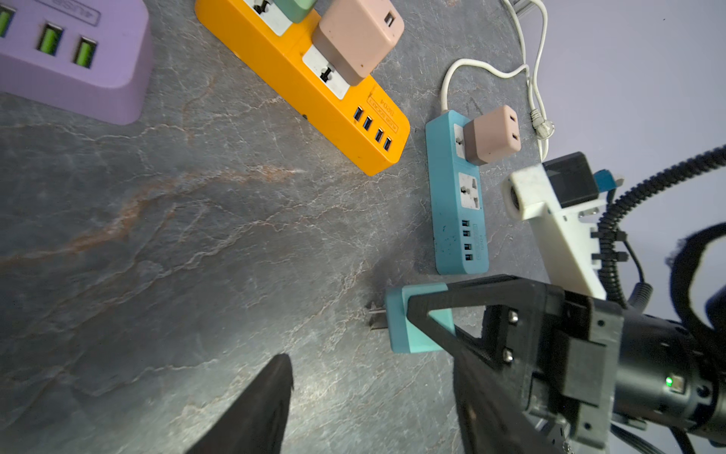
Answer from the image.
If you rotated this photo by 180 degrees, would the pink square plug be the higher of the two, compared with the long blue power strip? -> no
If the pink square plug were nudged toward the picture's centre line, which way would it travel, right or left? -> left
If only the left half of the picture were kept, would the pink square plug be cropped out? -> yes
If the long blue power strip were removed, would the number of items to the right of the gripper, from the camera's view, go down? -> yes
